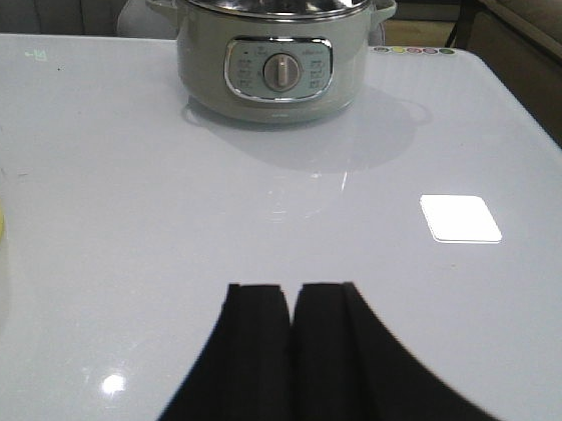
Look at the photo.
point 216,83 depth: 55.6 cm
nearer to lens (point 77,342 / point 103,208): point 77,342
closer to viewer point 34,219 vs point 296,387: point 296,387
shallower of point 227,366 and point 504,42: point 227,366
